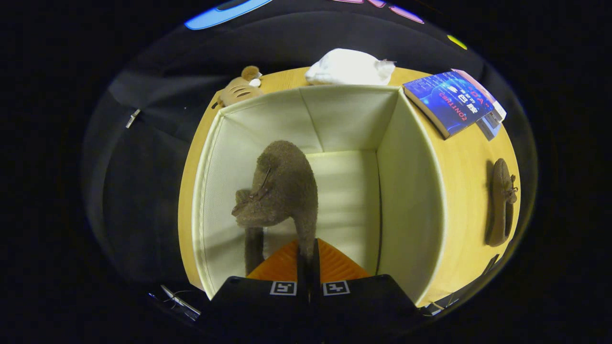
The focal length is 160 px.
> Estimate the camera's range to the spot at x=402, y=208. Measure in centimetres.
14.4
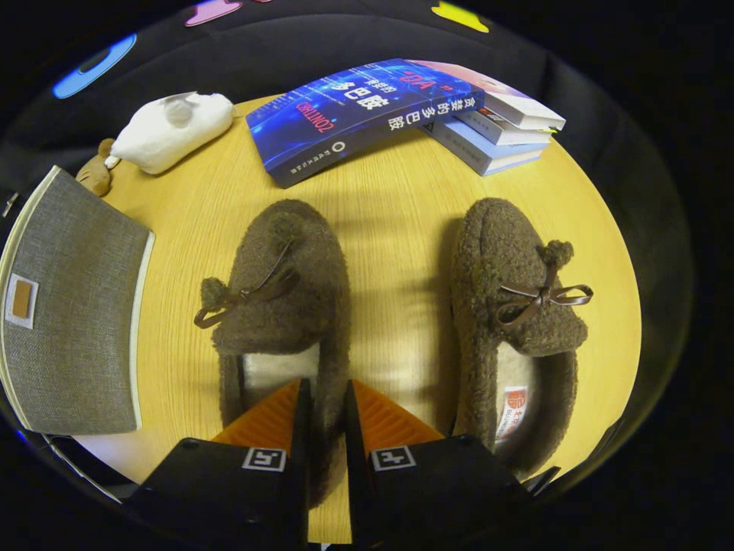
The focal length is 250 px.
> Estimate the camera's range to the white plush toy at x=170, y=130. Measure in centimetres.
19.5
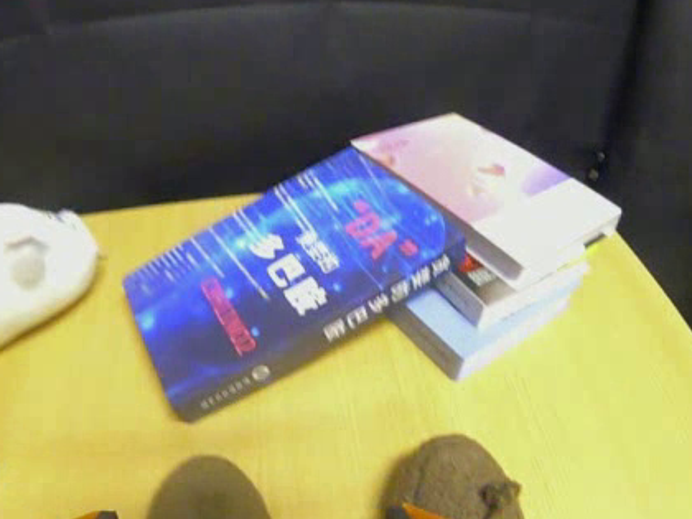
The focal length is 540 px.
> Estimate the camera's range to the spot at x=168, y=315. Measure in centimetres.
43.0
